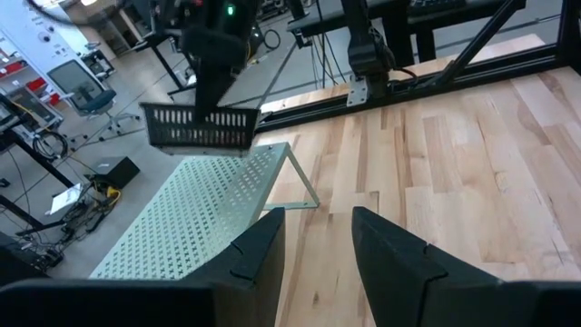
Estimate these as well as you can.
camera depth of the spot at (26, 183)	427.6 cm.
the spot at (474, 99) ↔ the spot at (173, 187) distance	62.5 cm.
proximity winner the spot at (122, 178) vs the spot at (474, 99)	The spot at (474, 99).
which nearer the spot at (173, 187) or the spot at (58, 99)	The spot at (173, 187).
